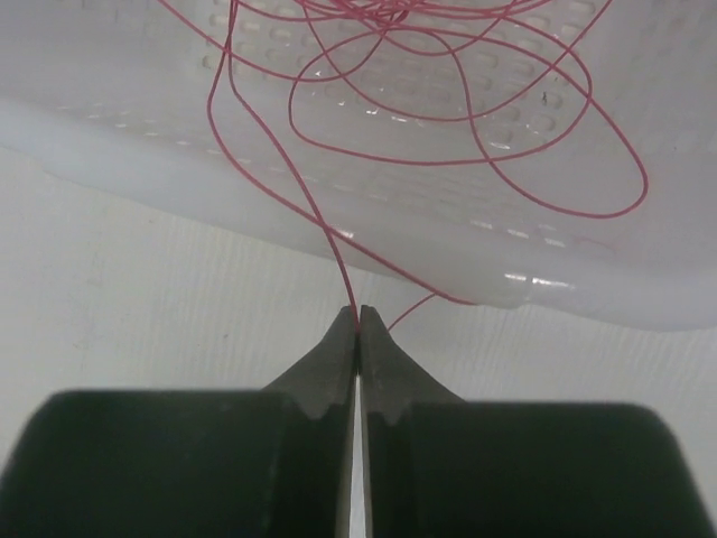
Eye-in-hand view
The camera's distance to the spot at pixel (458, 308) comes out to 10 inches.
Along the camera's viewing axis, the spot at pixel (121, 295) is 11 inches out.
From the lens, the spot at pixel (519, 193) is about 9 inches away.
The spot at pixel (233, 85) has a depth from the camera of 9 inches.
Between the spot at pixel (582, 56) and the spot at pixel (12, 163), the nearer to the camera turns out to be the spot at pixel (582, 56).
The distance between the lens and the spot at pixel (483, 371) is 10 inches.
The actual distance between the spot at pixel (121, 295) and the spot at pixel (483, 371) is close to 9 inches.
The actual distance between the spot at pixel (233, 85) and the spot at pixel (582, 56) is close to 7 inches.
